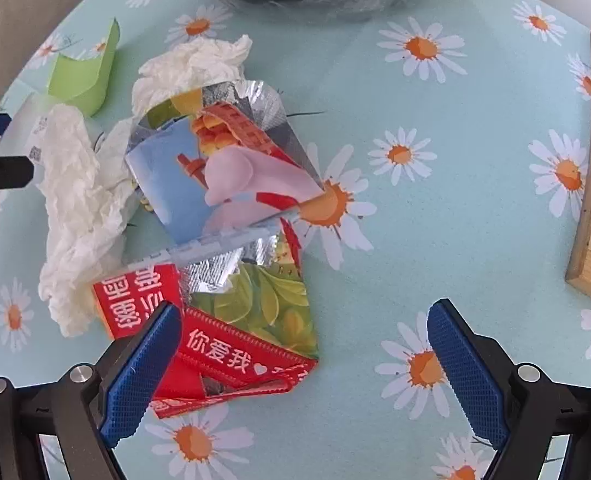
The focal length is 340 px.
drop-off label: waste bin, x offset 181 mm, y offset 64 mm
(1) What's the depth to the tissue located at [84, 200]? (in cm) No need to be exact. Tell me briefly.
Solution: 16 centimetres or so.
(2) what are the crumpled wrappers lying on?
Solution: a daisy-print tablecloth
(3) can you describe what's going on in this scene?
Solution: a gripper with blue textured pads is held over a light blue tablecloth printed with white daisies. on the left there's a pile of crumpled white tissues and colourful torn snack wrappers, with a bright green plastic piece behind them. the right side of the cloth is mostly clear.
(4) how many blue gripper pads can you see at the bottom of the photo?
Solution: two
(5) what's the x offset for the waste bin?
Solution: the x offset for the waste bin is 181 mm.
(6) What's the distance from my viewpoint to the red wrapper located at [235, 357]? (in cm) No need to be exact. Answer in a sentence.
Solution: The red wrapper located at [235, 357] sits about 16 centimetres away.
